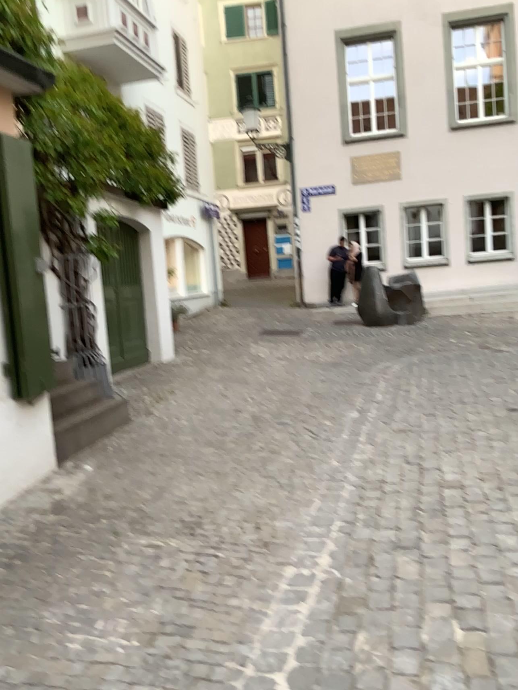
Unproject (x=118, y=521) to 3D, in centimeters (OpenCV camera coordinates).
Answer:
(-80, 101, 368)

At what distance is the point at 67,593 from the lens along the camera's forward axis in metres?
2.92

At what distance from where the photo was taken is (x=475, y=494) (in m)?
3.83

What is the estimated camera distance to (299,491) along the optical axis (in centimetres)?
409

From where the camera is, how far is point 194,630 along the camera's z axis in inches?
104

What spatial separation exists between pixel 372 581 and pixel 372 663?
0.61 meters

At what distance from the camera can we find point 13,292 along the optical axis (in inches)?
164

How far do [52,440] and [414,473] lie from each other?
8.33 ft

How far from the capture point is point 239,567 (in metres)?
3.15

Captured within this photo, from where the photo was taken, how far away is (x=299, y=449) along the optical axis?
16.1ft

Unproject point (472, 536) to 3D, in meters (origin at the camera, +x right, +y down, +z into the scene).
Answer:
(1.08, 0.98, 3.30)

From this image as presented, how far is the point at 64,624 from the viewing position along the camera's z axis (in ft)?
8.83

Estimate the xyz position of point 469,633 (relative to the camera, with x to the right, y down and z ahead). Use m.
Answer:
(0.80, 1.10, 2.48)

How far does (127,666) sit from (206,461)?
2294mm

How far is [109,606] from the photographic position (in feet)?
9.25

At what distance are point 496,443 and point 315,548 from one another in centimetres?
203
